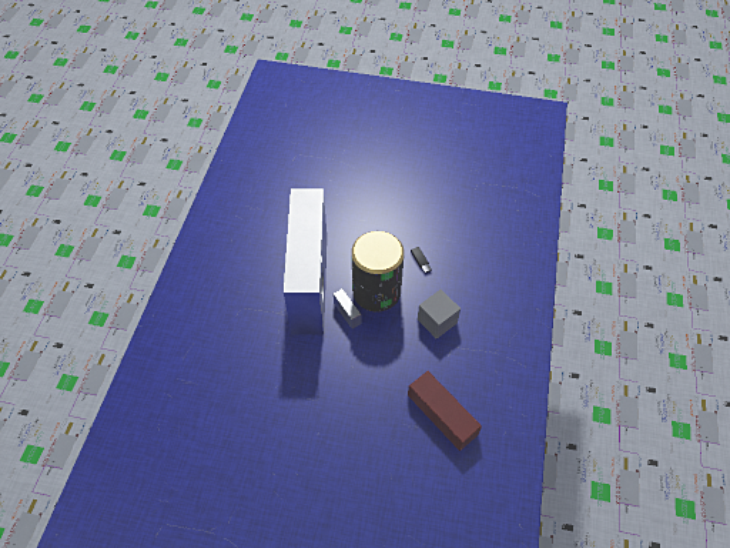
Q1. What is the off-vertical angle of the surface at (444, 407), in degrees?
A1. 89 degrees.

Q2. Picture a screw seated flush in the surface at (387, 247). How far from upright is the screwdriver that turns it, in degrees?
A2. 0 degrees.

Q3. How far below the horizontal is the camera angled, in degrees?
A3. 56 degrees.

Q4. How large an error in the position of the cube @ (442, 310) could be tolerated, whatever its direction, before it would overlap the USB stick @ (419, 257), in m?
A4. 0.057m.

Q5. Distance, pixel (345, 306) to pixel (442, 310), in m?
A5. 0.140m.

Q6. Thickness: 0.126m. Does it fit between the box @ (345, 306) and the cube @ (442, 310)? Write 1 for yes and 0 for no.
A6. 0

